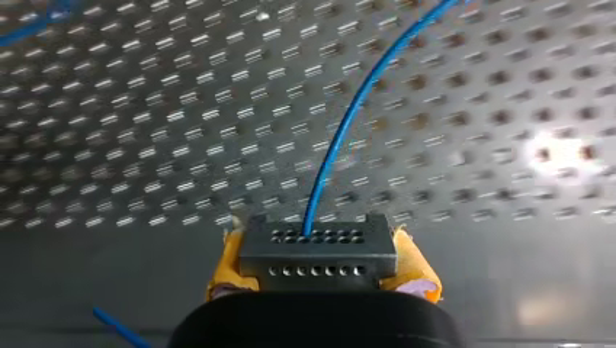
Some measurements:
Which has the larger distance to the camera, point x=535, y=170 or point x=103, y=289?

Point x=103, y=289

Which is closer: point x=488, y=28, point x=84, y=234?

Point x=488, y=28

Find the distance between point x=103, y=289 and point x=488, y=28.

25.8 cm

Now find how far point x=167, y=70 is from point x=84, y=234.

10.9 cm

